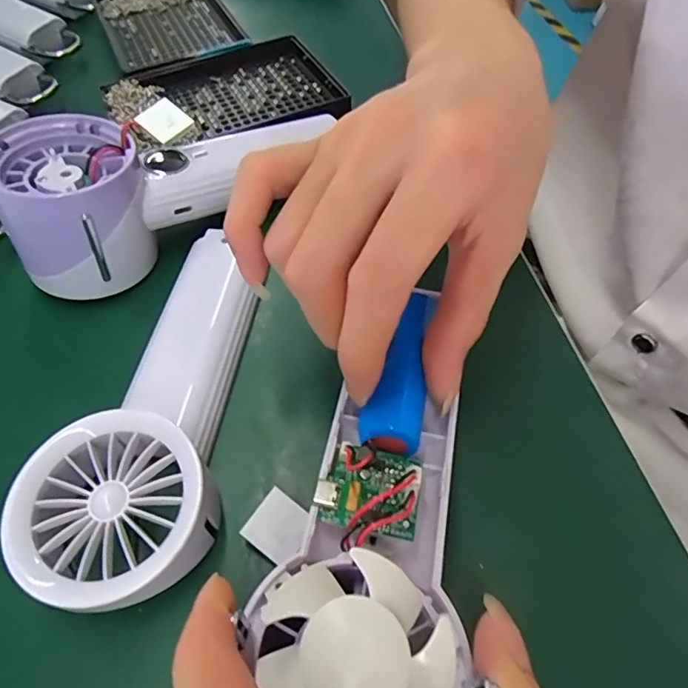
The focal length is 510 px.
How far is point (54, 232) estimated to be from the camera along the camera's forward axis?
207 millimetres

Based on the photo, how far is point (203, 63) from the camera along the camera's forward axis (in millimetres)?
339

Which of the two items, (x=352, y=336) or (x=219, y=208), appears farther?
(x=219, y=208)

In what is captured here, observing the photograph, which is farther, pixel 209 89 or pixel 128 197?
pixel 209 89

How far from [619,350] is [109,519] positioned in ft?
0.83

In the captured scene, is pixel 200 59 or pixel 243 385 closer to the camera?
pixel 243 385

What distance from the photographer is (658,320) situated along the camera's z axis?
253 millimetres

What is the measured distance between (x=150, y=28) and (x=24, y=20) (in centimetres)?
8.7

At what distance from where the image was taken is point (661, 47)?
20.5cm

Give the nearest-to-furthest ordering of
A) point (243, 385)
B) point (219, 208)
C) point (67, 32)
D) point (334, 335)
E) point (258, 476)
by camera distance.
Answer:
point (334, 335)
point (258, 476)
point (243, 385)
point (219, 208)
point (67, 32)

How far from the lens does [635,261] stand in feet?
0.83

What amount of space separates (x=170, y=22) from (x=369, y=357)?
376 mm

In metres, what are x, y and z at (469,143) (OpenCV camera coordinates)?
(0.034, -0.055, 0.142)

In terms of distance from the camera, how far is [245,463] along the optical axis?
20.4cm

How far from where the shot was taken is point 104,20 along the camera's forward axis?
1.273 ft

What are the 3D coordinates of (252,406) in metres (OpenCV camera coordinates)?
(-0.040, 0.027, 0.218)

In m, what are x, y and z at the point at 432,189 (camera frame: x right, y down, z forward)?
(0.025, -0.043, 0.145)

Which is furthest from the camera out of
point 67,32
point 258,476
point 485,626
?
point 67,32

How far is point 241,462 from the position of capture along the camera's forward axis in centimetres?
20.4

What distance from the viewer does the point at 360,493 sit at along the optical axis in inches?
6.52

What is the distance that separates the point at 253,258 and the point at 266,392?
7.0 centimetres

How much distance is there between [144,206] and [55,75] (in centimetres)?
21.9

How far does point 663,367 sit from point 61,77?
16.98 inches
